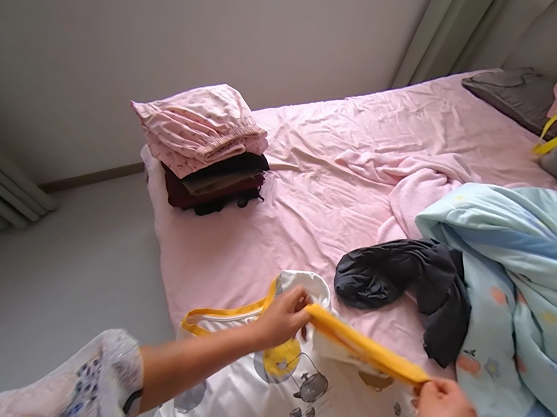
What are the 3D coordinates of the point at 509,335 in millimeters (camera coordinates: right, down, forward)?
(435, 240, 470)

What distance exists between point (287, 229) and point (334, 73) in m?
1.46

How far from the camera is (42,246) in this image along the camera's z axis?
1.18 metres

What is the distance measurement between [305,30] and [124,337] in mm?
1590

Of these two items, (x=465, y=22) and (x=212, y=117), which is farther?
(x=465, y=22)

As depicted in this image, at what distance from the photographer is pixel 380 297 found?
1.760 feet

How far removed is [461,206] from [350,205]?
26.5 centimetres

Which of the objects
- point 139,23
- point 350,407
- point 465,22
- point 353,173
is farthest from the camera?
point 465,22

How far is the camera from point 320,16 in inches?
53.02

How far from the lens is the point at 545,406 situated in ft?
1.46

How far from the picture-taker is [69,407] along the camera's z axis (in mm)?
267

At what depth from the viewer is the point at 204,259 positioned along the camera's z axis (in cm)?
60.3

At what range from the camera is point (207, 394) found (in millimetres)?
439

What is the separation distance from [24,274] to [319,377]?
4.722ft

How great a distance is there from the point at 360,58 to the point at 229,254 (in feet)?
5.33

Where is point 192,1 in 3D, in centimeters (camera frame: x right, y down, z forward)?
(-26.7, -64.5, 77.7)

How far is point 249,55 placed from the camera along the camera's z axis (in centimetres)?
123.9

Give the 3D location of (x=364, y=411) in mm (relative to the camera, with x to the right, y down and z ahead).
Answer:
(147, 350, 430)

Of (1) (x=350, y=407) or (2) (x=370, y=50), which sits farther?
(2) (x=370, y=50)

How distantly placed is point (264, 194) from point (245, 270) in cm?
23.7

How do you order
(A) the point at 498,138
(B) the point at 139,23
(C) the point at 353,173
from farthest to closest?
(A) the point at 498,138 → (C) the point at 353,173 → (B) the point at 139,23

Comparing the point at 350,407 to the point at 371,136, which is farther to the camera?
the point at 371,136

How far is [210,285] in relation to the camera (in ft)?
1.83
